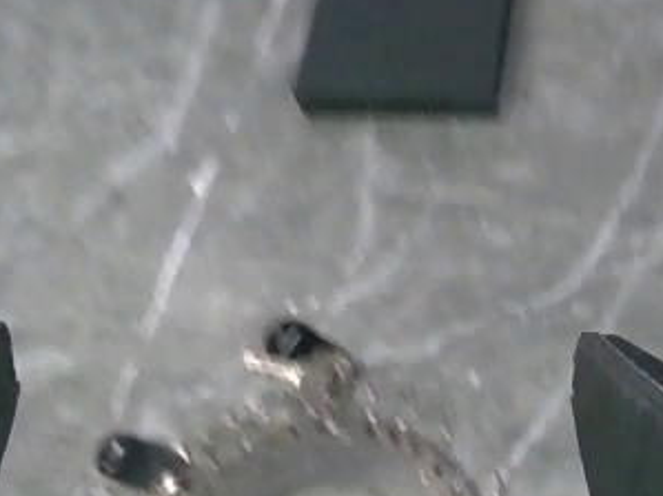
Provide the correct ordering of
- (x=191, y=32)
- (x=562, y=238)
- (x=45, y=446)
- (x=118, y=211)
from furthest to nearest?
1. (x=191, y=32)
2. (x=118, y=211)
3. (x=45, y=446)
4. (x=562, y=238)

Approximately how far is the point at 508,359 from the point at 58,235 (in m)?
0.247

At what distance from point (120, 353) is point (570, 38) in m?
0.269

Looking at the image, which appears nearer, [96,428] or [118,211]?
[96,428]

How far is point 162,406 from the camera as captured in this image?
450 millimetres

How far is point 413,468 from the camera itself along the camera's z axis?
0.404 metres

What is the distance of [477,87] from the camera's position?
1.466 ft

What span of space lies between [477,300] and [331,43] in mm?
152

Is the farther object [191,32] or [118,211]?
[191,32]

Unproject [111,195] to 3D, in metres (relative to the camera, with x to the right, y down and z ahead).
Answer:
(-0.117, -0.028, 0.512)

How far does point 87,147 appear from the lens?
53.1cm

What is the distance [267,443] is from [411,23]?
0.704 ft

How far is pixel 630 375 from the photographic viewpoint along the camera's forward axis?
0.120 metres

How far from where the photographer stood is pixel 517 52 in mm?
479

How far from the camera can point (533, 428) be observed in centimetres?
39.8

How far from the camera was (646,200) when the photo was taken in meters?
0.426

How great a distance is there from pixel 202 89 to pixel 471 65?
155 mm

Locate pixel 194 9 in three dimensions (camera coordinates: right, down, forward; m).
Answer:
(-0.080, -0.138, 0.554)

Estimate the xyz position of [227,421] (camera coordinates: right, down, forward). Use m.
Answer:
(-0.047, 0.079, 0.437)

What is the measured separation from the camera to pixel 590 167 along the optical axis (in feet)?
1.446

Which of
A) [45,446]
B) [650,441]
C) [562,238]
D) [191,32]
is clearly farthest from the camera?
[191,32]

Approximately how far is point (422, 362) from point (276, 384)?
0.223ft
